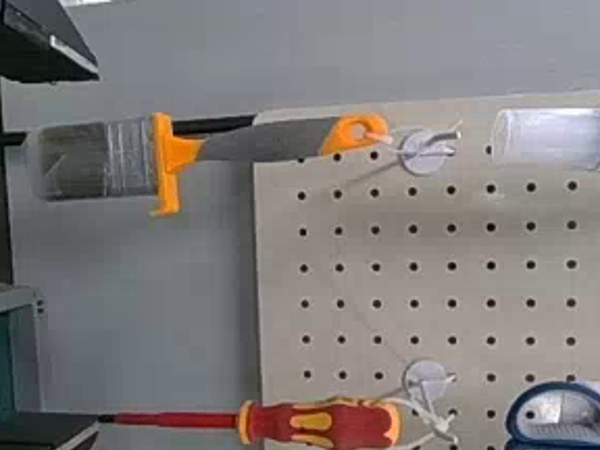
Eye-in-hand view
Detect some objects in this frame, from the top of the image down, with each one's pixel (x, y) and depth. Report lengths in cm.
1. white adhesive hook: [423, 153]; 34.7 cm
2. orange gray paintbrush: [134, 157]; 28.9 cm

